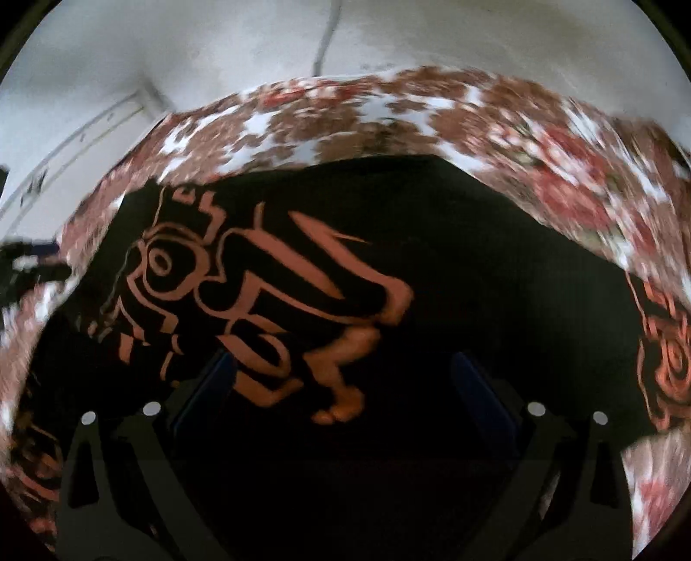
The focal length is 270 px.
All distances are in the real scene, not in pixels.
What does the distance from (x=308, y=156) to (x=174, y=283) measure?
28.1 cm

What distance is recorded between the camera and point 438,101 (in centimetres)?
42.8

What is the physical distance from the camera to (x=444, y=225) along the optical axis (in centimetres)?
20.8

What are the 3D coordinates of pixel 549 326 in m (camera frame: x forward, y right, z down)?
(0.155, 0.153, 0.034)

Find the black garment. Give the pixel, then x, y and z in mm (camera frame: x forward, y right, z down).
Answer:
(476, 268), at (188, 101, -9)

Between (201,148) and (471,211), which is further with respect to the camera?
(201,148)

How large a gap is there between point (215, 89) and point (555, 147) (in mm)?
981

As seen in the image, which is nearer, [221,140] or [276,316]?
[276,316]

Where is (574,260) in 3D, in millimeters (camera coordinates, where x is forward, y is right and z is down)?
(192, 227, -20)

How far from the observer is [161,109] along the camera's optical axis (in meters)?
0.73

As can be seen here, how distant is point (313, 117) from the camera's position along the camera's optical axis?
1.548 feet

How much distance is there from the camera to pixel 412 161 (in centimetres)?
22.7

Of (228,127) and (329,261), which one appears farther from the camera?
(228,127)

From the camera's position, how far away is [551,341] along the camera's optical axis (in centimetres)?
14.8

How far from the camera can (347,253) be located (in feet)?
0.61

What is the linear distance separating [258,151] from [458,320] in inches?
16.92

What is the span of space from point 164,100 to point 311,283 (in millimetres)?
1170

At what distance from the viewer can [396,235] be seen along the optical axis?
0.645ft
